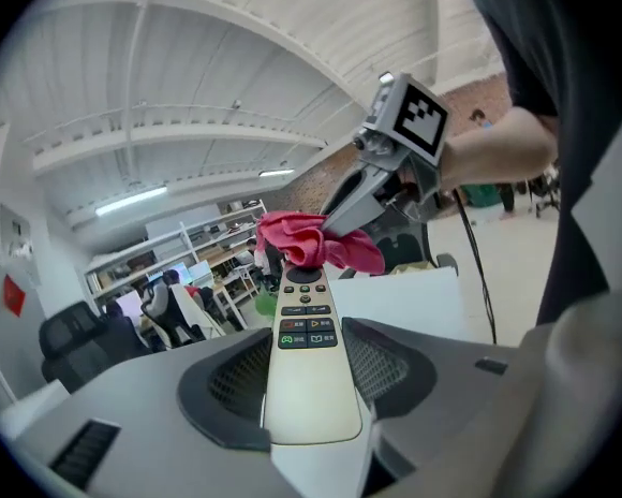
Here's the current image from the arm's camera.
**Question:** Between the surface at 326,326 and the remote control at pixel 307,366, what's the distance (inches)?
**Answer:** 1.2 inches

**Question:** Between the surface at 195,150 and the cloth at pixel 317,242, what's the distance (inches)?
**Answer:** 123.4 inches

**Question:** Between the surface at 302,380 and the surface at 262,108, what's the distance (inches)?
**Answer:** 117.6 inches

**Question:** Between the surface at 203,133 and the surface at 317,198, what's the distance (inches)?
**Answer:** 141.7 inches

**Question:** Hey, which is nearer the camera, the surface at 203,133 or the surface at 302,380?
**Answer:** the surface at 302,380

**Question:** Seen from the camera, which is farther off, the cloth at pixel 317,242 or the remote control at pixel 307,366?
**Answer:** the cloth

**Question:** how far away is the surface at 317,198 from the camera in this shot
(Unit: inches)
**Answer:** 189.8 inches

**Question:** I want the depth gap: how far behind the surface at 326,326 is the surface at 262,108 (inches)?
**Answer:** 72.0 inches

